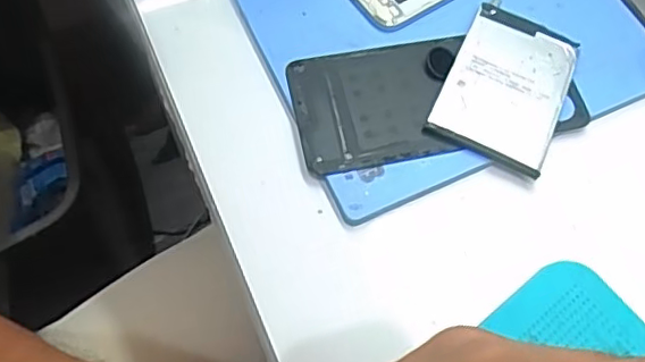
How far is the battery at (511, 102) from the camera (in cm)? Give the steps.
Edge pixels: (537, 24), (478, 153)
Actual size ~ 7.9 cm
Size in the image = sqrt((537 - 478)**2 + (153 - 24)**2) = 142 px
Focal length ~ 640 px
Distance = focal length * actual size / size in the image = 640 * 7.9 / 142 = 35.6 cm
